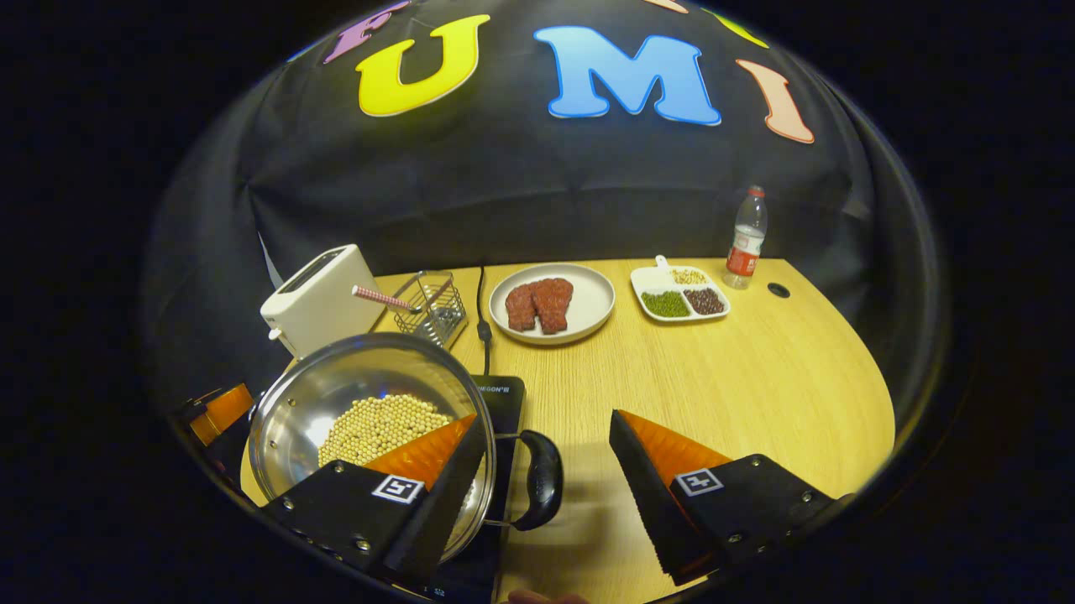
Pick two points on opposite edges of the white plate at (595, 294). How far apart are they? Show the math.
Actual size ≈ 20.6 cm
Opposite edges: (489, 304), (613, 304)
Size in the image = 613 − 489 = 124 px
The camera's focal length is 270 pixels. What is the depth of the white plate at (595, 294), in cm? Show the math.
Depth = focal length × actual size / size in the image = 270 × 20.6 / 124 = 44.9 cm
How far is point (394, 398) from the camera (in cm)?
24.8
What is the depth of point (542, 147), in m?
0.430
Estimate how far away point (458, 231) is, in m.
0.567
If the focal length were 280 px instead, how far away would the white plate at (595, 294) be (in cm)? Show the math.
Depth = focal length × actual size / size in the image = 280 × 20.6 / 124 = 46.5 cm
